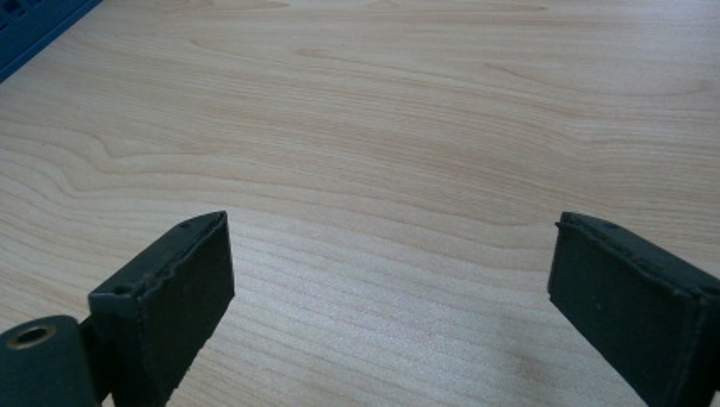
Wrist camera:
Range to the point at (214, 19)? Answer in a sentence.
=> From the viewpoint of this photo, the point at (214, 19) is 10.9 inches away.
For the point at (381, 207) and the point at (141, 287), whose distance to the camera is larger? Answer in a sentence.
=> Out of the point at (381, 207) and the point at (141, 287), the one further from the camera is the point at (381, 207).
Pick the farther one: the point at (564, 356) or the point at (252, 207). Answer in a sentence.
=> Of the point at (564, 356) and the point at (252, 207), the one sitting further away is the point at (252, 207).
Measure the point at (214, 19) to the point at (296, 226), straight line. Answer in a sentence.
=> Between the point at (214, 19) and the point at (296, 226), the distance is 8.1 inches.
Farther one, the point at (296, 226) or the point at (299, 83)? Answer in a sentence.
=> As for the point at (296, 226) and the point at (299, 83), the farther away is the point at (299, 83).
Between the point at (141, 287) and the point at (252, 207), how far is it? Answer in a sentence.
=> Measured in 3D, the distance from the point at (252, 207) to the point at (141, 287) is 4.4 inches.
